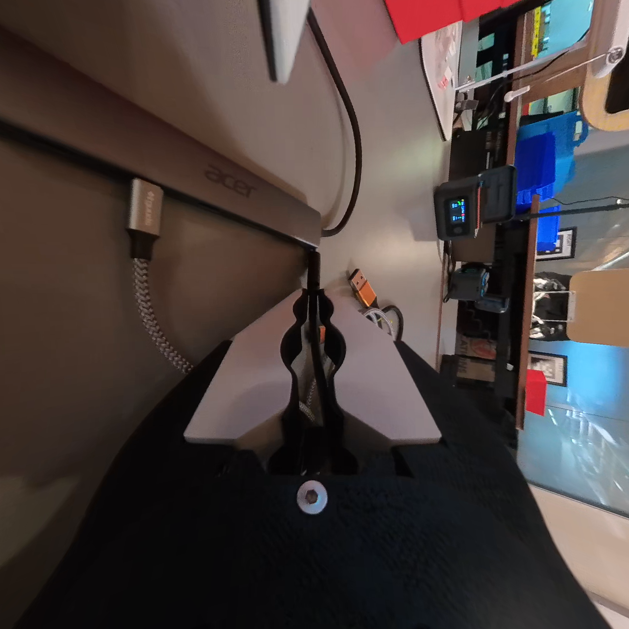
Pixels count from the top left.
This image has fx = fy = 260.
distance camera to the spot at pixel (170, 393)	76 mm
estimated 3D distance, the spot at pixel (170, 393) to the spot at pixel (421, 434)	69 mm
farther object (the spot at pixel (421, 434) | the spot at pixel (450, 260))	the spot at pixel (450, 260)
the spot at pixel (611, 437) camera distance	2729 mm
larger camera distance the spot at pixel (282, 29) or the spot at pixel (326, 259)	the spot at pixel (326, 259)
the spot at pixel (88, 79) camera depth	71 mm
